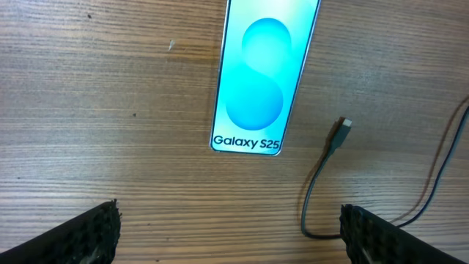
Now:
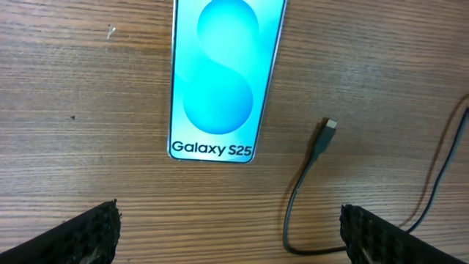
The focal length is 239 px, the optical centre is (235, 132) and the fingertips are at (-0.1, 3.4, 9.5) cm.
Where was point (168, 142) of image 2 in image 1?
[210, 136]
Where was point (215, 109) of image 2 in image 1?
[252, 109]
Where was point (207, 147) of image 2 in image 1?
[243, 140]
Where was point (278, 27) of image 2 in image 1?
[307, 42]
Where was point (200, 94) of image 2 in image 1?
[240, 97]
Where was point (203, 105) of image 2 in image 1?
[242, 106]
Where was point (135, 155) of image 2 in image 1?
[181, 147]
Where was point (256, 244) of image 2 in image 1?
[277, 228]
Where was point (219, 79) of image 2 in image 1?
[257, 85]
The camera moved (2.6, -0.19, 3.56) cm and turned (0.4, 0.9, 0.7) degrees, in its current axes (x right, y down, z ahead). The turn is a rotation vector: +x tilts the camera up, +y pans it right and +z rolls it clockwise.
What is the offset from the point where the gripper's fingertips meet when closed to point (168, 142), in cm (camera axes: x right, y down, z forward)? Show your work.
Same point in image 1: (210, 136)
Lens distortion: small
Corrected for the turn = (210, 136) rotated by (-0.4, -0.9, -0.7) degrees = (206, 138)
Disparity in x = 206 - 168 = 38 px
Pixels from centre = 206 - 235 = -29 px
Depth = (focal length * move right - pixels from centre * move ahead) / disparity = (239 * 2.6 - (-29) * 3.56) / 38 = (621.4 - (-103.24)) / 38 = 724.64 / 38 = 19.1 cm
Right of the camera = (x - centre x) * depth / focal length = (168 - 235) * 19.1 / 239 = -5.4 cm
Down from the camera = (y - centre y) * depth / focal length = (142 - 132) * 19.1 / 239 = 0.8 cm
From the fingertips = (right, down, depth) - fingertips = (-5.4, 0.8, 19.1) - (-0.1, 3.4, 9.5) = (-5.3, -2.6, 9.6) cm
Between the fingers? no
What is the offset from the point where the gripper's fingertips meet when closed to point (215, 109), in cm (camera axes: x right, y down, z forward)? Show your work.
Same point in image 1: (252, 109)
Lens distortion: small
Corrected for the turn = (252, 109) rotated by (-0.4, -0.9, -0.7) degrees = (248, 111)
Disparity in x = 248 - 215 = 33 px
Pixels from centre = 248 - 235 = 13 px
Depth = (focal length * move right - pixels from centre * move ahead) / disparity = (239 * 2.6 - 13 * 3.56) / 33 = (621.4 - 46.28) / 33 = 575.12 / 33 = 17.4 cm
Right of the camera = (x - centre x) * depth / focal length = (215 - 235) * 17.4 / 239 = -1.5 cm
Down from the camera = (y - centre y) * depth / focal length = (109 - 132) * 17.4 / 239 = -1.7 cm
From the fingertips = (right, down, depth) - fingertips = (-1.5, -1.7, 17.4) - (-0.1, 3.4, 9.5) = (-1.4, -5.1, 7.9) cm
Between the fingers? no
